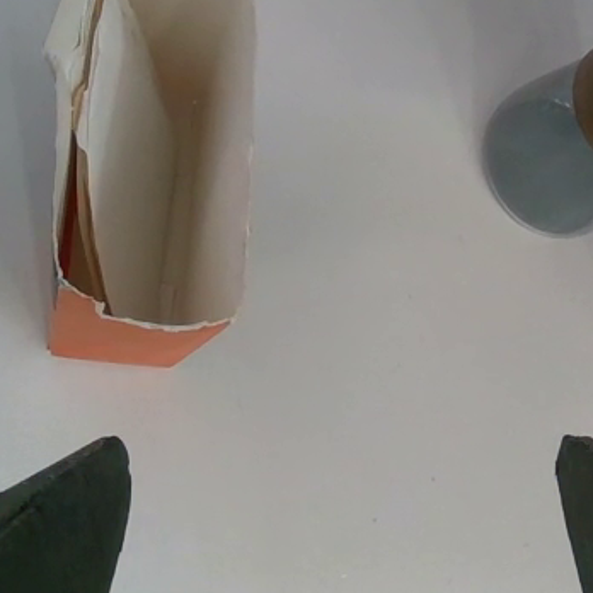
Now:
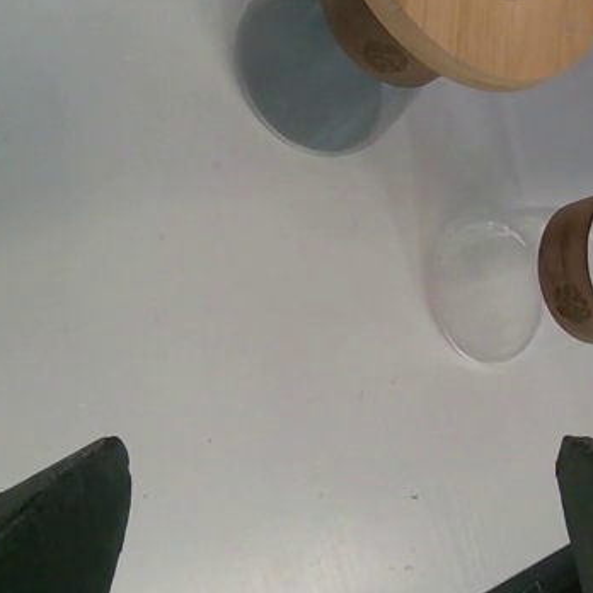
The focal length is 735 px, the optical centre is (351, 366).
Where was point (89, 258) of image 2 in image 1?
[350, 308]
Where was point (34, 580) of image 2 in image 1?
on the gripper
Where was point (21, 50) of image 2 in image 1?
[316, 139]
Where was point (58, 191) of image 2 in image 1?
[332, 252]
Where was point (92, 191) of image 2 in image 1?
[359, 254]
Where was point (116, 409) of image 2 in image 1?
[359, 439]
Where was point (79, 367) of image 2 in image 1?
[333, 399]
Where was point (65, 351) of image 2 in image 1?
[324, 384]
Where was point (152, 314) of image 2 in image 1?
[396, 361]
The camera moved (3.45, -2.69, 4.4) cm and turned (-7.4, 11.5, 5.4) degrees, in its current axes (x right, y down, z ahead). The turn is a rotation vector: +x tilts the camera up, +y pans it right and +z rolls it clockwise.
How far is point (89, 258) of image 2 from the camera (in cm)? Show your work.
Same point in image 1: (350, 308)
Lens distortion: small
Without the rotation = (350, 308) rotated by (7.4, -11.5, -5.4) degrees = (189, 216)
Parallax in x = 189 - 89 = 100 px
Pixels from centre = 189 - 351 = -162 px
Depth = (focal length * move right - pixels from centre * move ahead) / parallax = (735 * 3.45 - (-162) * 4.4) / 100 = (2535.75 - (-712.8)) / 100 = 3248.55 / 100 = 32.5 cm
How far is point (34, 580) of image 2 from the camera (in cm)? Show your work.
Same point in image 1: it moves with the camera, so can't triangulate
Estimated depth ~ 10.4 cm
